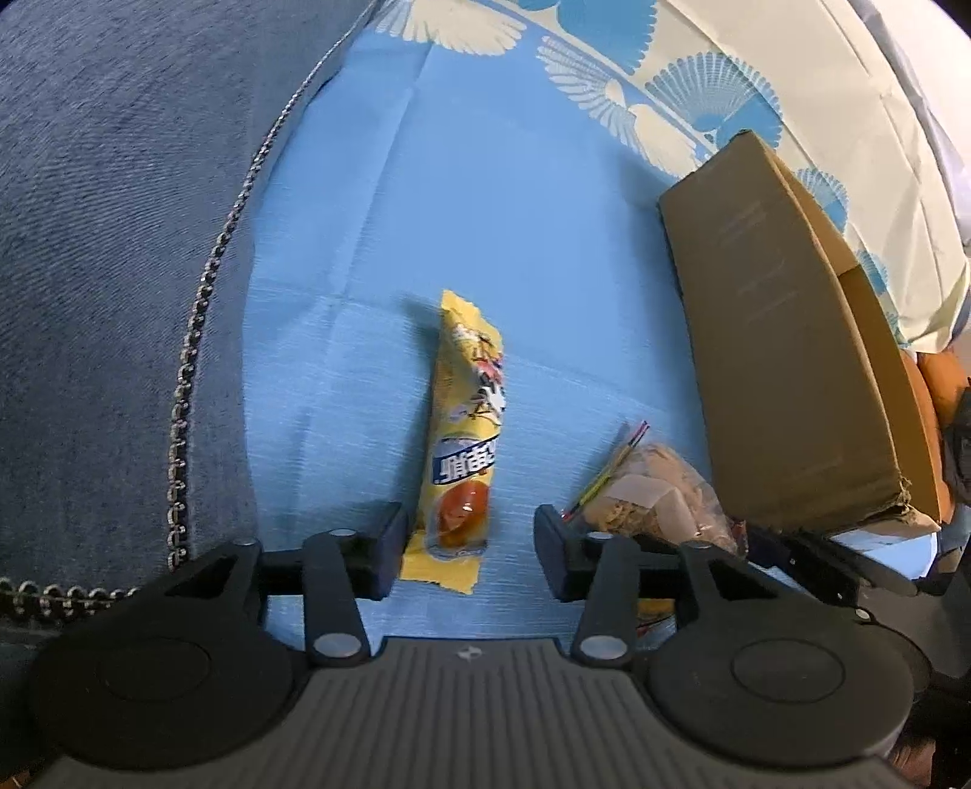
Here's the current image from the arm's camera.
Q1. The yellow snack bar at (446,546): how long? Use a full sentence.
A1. Physically, the yellow snack bar at (446,546) is about 115 millimeters in length.

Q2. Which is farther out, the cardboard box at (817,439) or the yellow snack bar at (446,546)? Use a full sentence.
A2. Measured from the camera, the farther of the cardboard box at (817,439) and the yellow snack bar at (446,546) is the cardboard box.

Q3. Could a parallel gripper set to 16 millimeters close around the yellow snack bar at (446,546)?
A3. No.

